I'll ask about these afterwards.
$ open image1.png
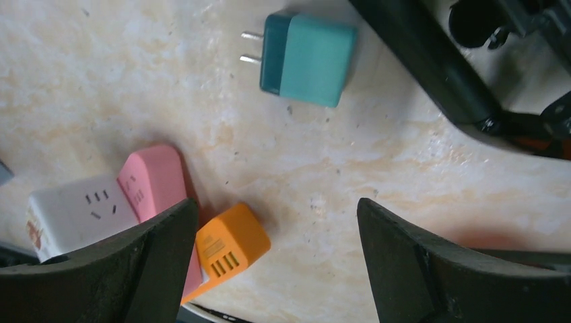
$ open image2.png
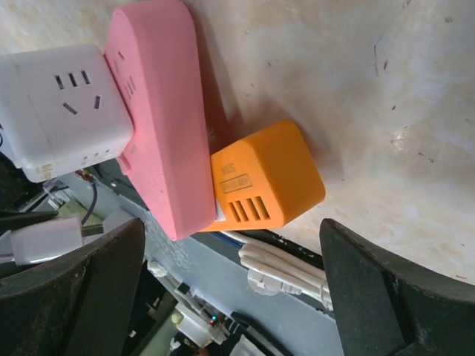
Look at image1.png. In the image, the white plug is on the left.
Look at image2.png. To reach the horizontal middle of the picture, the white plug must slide right.
